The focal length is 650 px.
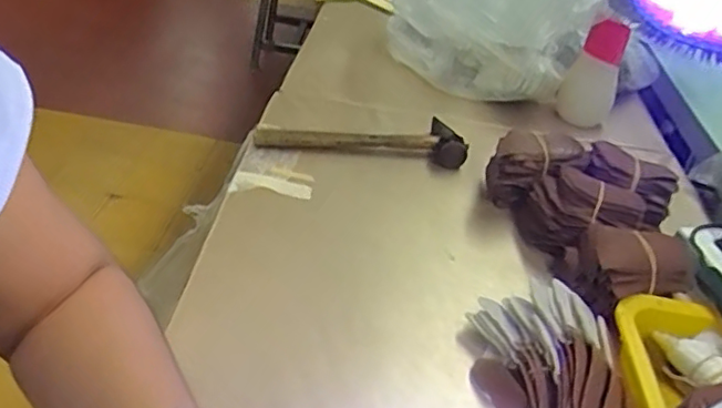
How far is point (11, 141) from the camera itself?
0.918 ft

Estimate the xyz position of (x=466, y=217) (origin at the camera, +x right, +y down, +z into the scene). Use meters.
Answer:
(0.111, 0.015, 0.694)

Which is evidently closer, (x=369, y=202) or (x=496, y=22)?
(x=369, y=202)

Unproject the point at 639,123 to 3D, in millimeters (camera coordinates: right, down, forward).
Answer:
(371, -107, 897)

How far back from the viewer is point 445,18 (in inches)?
35.51

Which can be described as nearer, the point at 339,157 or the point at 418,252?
the point at 418,252

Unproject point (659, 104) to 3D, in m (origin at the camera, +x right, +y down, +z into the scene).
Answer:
(0.464, -0.154, 1.050)

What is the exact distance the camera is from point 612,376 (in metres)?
0.505

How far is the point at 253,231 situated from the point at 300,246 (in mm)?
51

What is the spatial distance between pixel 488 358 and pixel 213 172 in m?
1.636

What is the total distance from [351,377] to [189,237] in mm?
275

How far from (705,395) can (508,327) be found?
0.470 feet

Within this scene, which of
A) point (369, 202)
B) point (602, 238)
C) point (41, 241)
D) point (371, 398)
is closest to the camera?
point (41, 241)

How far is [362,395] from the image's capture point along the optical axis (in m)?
0.480

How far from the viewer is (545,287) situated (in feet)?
1.869

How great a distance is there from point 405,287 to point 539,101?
47.3 centimetres

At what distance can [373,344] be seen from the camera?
53.2cm

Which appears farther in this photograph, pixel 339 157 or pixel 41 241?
pixel 339 157

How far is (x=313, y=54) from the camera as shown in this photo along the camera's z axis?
3.340 ft

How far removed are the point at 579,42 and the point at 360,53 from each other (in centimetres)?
32.8

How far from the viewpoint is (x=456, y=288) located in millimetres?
582

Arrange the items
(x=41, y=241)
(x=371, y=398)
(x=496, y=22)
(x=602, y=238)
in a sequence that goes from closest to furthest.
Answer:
(x=41, y=241) → (x=371, y=398) → (x=602, y=238) → (x=496, y=22)

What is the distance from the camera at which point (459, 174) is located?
76.3 cm
